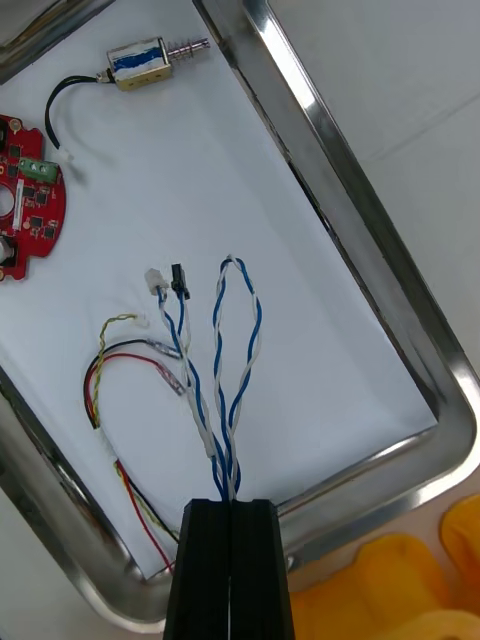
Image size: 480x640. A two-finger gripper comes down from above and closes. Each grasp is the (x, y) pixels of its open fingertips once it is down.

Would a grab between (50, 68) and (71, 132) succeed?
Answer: No

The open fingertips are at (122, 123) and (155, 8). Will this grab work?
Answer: Yes

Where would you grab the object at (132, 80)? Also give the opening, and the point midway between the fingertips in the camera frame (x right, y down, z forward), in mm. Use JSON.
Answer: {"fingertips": [[144, 27], [166, 101]], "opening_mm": 39, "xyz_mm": [-41, -138, 211]}

